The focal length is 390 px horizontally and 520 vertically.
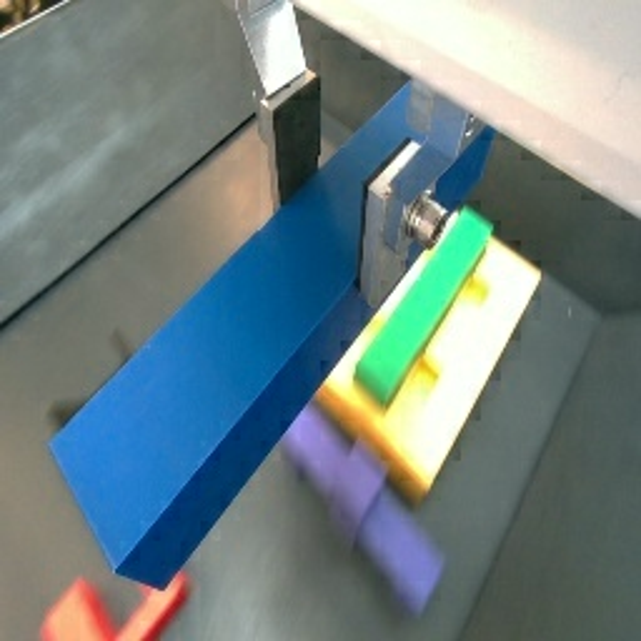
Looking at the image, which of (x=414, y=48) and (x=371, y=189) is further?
(x=371, y=189)

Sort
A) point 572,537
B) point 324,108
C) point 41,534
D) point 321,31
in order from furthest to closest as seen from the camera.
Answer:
1. point 324,108
2. point 321,31
3. point 41,534
4. point 572,537

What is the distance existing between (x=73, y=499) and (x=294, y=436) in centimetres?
23.7

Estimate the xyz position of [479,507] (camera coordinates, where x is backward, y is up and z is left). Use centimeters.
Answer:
(-38.5, -13.9, -16.5)

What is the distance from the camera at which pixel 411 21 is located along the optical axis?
0.228ft

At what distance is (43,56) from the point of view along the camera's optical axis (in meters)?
0.48

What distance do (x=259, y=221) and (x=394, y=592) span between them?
37.7 cm

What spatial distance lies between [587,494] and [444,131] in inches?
13.80

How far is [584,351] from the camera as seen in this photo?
0.45 m

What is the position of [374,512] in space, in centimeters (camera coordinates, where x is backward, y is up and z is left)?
(-32.0, -11.8, -5.0)

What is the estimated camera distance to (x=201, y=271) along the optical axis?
1.668ft

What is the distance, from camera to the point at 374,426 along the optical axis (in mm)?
363

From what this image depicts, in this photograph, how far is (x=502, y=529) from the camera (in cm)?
37.6

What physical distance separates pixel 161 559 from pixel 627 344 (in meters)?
0.49

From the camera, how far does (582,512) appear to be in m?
0.34

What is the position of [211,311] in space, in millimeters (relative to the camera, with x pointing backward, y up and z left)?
(-128, 2, 33)

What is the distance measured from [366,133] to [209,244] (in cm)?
40.2

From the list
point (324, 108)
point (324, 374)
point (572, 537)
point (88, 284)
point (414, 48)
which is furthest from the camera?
point (324, 108)

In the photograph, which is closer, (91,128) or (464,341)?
(464,341)

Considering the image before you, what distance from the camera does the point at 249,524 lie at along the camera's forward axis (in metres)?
0.38

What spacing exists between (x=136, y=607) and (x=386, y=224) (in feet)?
1.22

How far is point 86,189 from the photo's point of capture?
1.692 feet

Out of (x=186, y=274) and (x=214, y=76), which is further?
(x=214, y=76)
